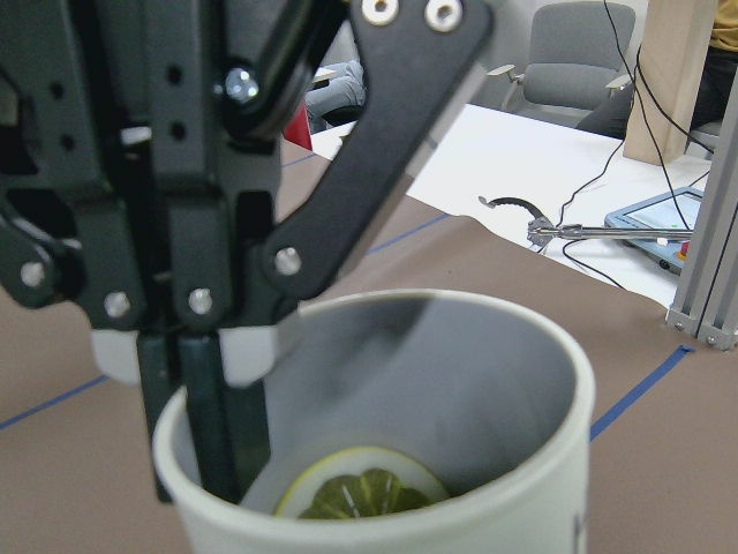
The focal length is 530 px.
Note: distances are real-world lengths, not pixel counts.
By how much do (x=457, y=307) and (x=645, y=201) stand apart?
967 millimetres

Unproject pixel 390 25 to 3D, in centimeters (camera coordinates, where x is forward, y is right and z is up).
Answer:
(10.3, 0.4, 4.8)

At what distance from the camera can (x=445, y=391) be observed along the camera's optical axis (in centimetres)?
13.8

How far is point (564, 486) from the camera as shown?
0.091 meters

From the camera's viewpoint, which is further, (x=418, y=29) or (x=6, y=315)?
(x=6, y=315)

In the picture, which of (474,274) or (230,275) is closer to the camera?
(230,275)

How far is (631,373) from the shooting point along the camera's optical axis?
20.88 inches

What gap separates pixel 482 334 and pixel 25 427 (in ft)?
1.940

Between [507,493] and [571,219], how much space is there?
0.993m

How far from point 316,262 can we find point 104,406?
54.2 centimetres

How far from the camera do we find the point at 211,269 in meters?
0.124

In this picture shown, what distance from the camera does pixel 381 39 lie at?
4.07 inches

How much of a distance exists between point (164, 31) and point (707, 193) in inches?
20.28

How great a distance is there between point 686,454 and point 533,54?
237.4 centimetres

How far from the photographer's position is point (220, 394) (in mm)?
136

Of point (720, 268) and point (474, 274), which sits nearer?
point (720, 268)

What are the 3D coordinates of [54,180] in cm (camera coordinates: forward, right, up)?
(12.4, -7.3, 2.2)

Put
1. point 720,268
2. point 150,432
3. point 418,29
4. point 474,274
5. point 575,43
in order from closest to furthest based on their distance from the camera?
point 418,29
point 150,432
point 720,268
point 474,274
point 575,43

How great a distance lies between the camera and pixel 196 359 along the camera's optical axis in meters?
0.134

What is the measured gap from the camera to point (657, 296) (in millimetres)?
784

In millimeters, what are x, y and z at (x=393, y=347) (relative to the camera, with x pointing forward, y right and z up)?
(142, 7, -19)

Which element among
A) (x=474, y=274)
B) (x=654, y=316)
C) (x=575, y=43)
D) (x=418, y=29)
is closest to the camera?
(x=418, y=29)

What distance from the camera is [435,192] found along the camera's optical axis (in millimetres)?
1151
